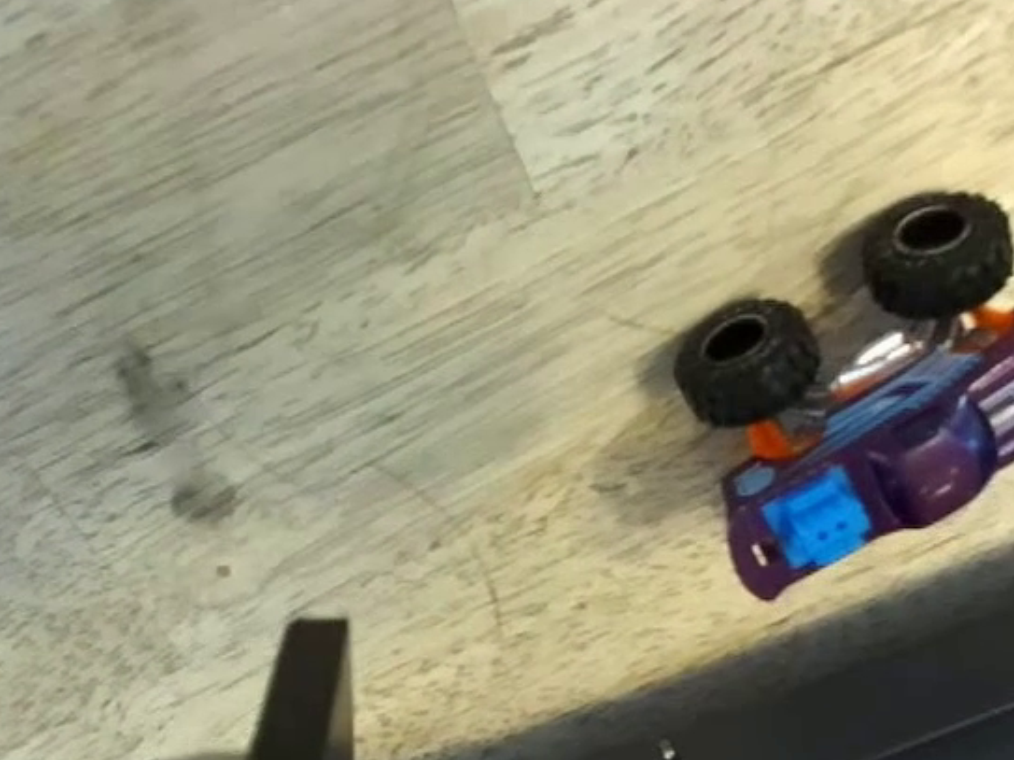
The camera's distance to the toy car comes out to 24.9 cm.
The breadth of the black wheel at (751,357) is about 2.8 cm.
